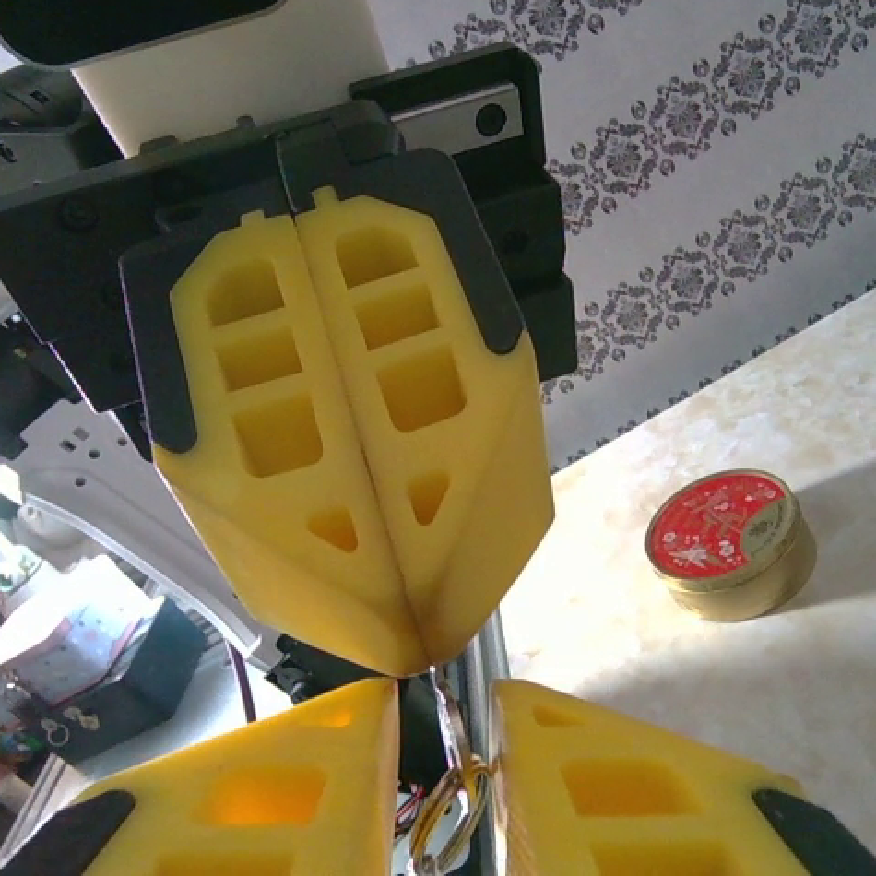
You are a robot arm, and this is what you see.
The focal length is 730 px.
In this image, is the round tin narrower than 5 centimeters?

Nope

